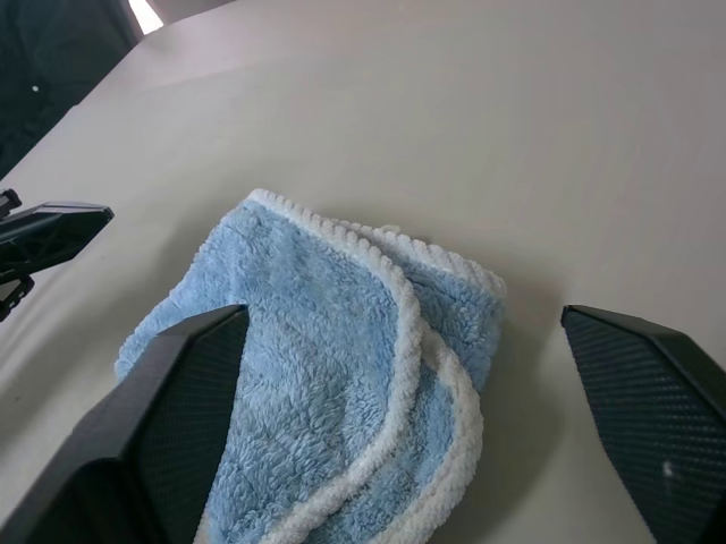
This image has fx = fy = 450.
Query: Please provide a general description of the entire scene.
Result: A folded, fluffy light blue cloth with white edging rests on a plain, pale surface. Two dark gripper fingers with ridged inner faces extend into view from the lower left and the right. Another black, pointed device is visible at the left edge, and a dark area appears in the upper left corner.
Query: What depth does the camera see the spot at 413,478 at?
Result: 12 centimeters
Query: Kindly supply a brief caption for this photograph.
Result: Gripper fingers around a folded blue cloth
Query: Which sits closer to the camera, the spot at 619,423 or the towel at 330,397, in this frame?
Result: The spot at 619,423
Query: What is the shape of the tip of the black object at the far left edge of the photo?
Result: Tapered and blunt-ended
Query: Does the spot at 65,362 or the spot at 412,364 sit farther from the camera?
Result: The spot at 65,362
